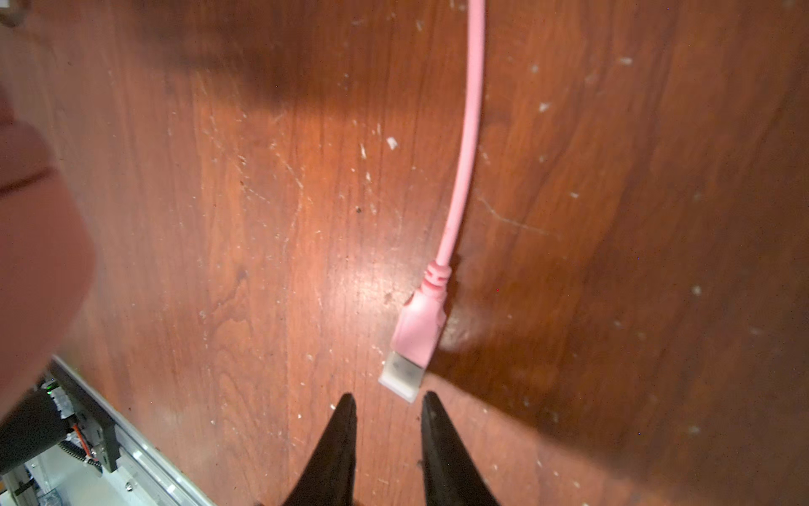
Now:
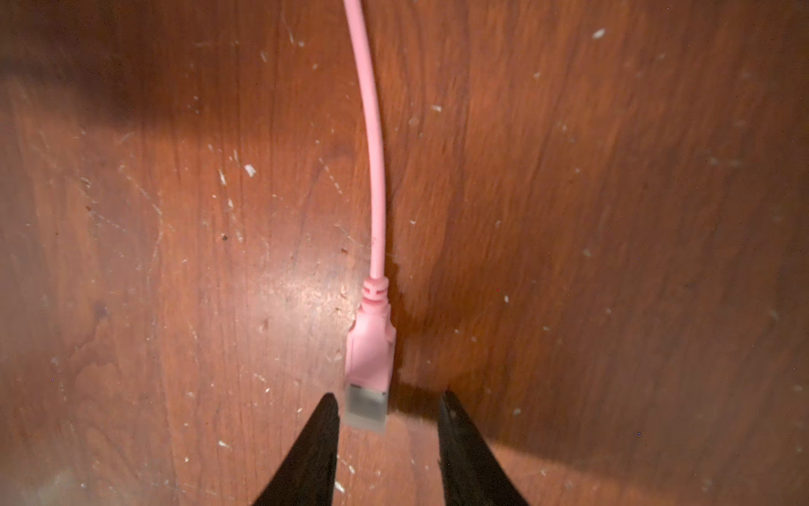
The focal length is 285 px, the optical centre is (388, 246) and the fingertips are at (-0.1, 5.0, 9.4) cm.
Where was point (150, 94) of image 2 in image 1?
[304, 76]
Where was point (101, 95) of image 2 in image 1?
[262, 81]
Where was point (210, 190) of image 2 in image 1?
[350, 164]
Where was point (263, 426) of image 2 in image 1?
[375, 397]
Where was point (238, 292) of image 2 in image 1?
[365, 264]
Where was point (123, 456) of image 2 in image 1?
[246, 403]
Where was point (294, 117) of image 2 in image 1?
[445, 86]
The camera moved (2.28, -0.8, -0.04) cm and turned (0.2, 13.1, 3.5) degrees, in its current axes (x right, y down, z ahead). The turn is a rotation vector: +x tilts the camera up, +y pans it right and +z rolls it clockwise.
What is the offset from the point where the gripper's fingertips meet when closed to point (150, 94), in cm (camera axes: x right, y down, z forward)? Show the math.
Same point in image 1: (304, 76)
Lens distortion: small
Corrected for the turn = (304, 76) rotated by (-0.2, -13.1, -3.5) degrees = (215, 67)
Shift in x = 215 - 150 = 65 px
Pixels from centre = 215 - 388 = -173 px
Depth = (focal length * move right - pixels from centre * move ahead) / shift = (285 * 2.28 - (-173) * (-0.04)) / 65 = (649.8 - 6.92) / 65 = 642.88 / 65 = 9.9 cm
Right of the camera ~ -8.3 cm
Down from the camera ~ -5.0 cm
Offset = (right, down, depth) - fingertips = (-8.3, -5.0, 9.9) - (-0.1, 5.0, 9.4) = (-8.2, -10.0, 0.5) cm
Is that point where the fingertips would close? no
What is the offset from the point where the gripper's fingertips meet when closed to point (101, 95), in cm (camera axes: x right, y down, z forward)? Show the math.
Same point in image 1: (262, 81)
Lens distortion: small
Corrected for the turn = (262, 81) rotated by (-0.2, -13.1, -3.5) degrees = (162, 69)
Shift in x = 162 - 101 = 61 px
Pixels from centre = 162 - 388 = -226 px
Depth = (focal length * move right - pixels from centre * move ahead) / shift = (285 * 2.28 - (-226) * (-0.04)) / 61 = (649.8 - 9.04) / 61 = 640.76 / 61 = 10.5 cm
Right of the camera ~ -10.6 cm
Down from the camera ~ -5.3 cm
Offset = (right, down, depth) - fingertips = (-10.6, -5.3, 10.5) - (-0.1, 5.0, 9.4) = (-10.5, -10.3, 1.1) cm
Is that point where the fingertips would close? no
